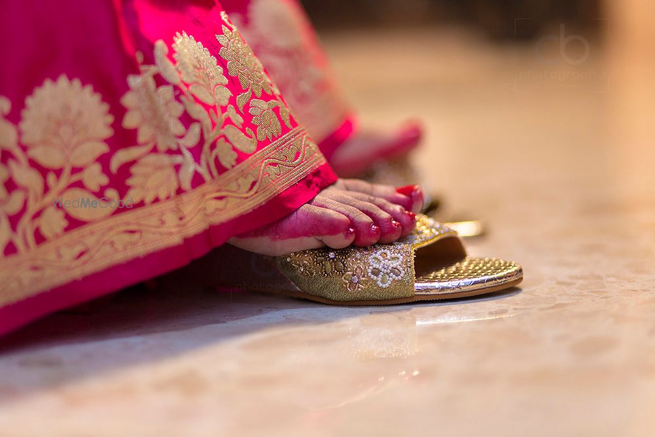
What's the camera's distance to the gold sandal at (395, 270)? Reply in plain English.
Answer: Relative to the camera, the gold sandal at (395, 270) sits at a depth of 709 mm.
